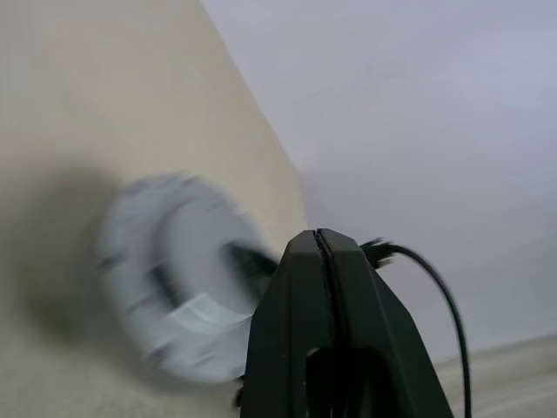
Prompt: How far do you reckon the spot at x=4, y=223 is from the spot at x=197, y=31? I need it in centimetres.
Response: 43.2 cm.

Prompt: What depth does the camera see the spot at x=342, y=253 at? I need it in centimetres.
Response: 7.4 cm.

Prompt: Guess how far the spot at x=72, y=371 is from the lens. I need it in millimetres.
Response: 156 mm.

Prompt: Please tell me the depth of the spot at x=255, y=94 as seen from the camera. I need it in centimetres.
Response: 64.2 cm.

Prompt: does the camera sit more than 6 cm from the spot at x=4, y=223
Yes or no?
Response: Yes.

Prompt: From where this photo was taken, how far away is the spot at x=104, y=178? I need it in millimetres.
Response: 213 mm.

